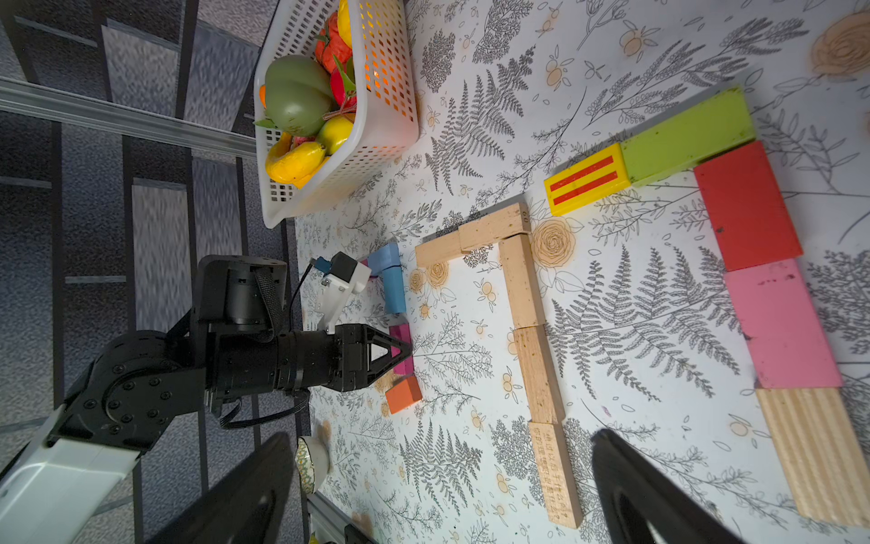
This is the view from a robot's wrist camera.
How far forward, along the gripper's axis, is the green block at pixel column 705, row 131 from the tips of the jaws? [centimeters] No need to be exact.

13 centimeters

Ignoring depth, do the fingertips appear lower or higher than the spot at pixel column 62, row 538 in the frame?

higher

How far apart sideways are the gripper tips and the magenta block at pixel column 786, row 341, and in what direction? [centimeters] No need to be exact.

18 centimeters right

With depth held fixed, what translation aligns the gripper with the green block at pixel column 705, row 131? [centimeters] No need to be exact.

15 centimeters right, 8 centimeters up

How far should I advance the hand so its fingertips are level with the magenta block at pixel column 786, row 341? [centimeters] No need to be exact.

7 centimeters

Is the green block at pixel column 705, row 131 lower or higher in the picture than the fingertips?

higher

